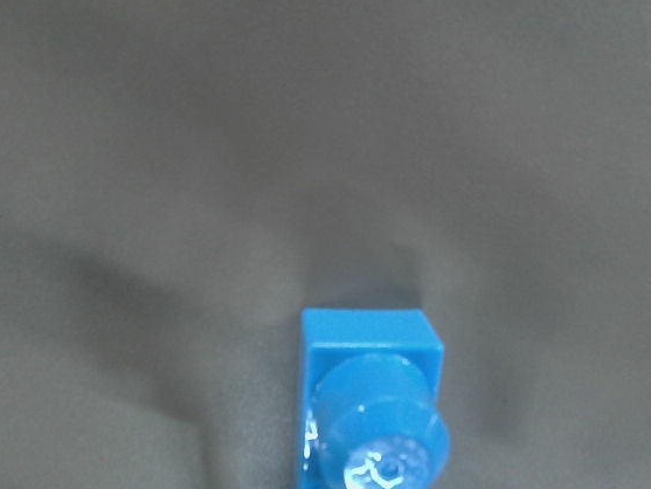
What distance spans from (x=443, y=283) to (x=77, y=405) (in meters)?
0.100

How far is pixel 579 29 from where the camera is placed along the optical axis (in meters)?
0.122

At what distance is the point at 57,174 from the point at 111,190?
0.012 metres

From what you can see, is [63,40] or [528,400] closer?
[63,40]

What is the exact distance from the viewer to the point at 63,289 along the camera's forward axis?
13.0cm

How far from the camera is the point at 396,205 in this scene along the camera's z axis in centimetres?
13.2

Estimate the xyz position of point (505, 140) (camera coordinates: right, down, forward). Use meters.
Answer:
(0.043, -0.025, 0.129)

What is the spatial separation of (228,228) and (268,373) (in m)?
0.041

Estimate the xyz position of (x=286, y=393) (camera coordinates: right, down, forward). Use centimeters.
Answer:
(-1.0, 4.0, 14.6)

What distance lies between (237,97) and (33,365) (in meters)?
0.083

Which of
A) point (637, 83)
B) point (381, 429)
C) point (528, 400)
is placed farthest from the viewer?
point (528, 400)

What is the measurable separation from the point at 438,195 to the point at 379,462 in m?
0.063

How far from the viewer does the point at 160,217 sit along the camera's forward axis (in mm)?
126

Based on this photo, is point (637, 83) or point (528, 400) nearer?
point (637, 83)

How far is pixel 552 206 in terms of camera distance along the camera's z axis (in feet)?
0.446

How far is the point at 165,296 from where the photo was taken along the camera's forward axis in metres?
0.133

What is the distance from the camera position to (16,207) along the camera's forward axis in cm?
12.2

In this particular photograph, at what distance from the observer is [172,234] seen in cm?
12.8

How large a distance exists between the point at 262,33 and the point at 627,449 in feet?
0.529

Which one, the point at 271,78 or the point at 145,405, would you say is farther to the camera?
the point at 145,405

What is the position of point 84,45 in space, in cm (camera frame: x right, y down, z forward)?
(-4.9, -4.1, 11.3)

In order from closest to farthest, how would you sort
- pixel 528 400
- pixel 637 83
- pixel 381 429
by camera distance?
pixel 381 429 < pixel 637 83 < pixel 528 400

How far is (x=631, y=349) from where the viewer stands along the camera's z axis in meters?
0.154
